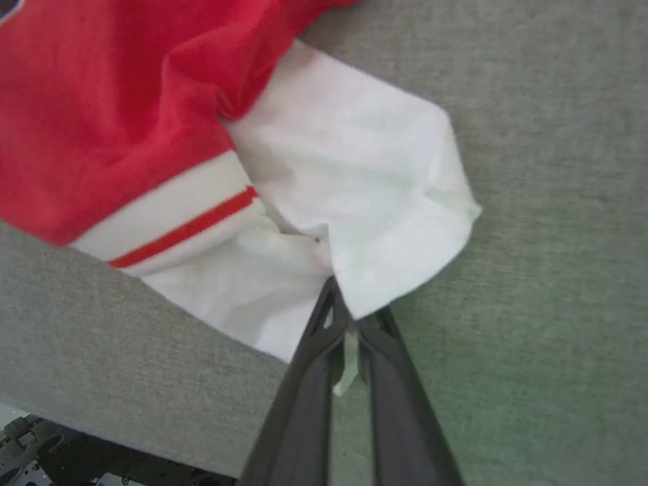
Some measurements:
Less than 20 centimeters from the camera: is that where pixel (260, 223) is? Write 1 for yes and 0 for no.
1
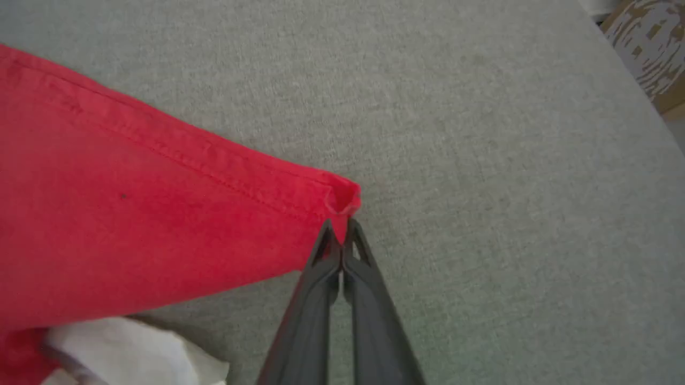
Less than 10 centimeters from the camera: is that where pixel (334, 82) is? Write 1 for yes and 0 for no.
0
